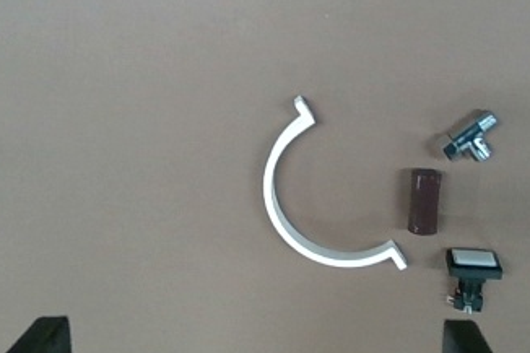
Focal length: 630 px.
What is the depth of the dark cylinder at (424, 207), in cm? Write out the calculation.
Actual span ≈ 6.4 cm
Endpoints: (423, 235), (426, 170)
Apparent span = √((426 - 423)² + (235 - 170)²) = 65 px
Depth = focal length · actual span / apparent span = 630 · 6.4 / 65 = 62.0 cm
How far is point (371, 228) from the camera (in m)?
0.65
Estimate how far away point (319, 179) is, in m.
0.64
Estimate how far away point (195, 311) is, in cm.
67.6
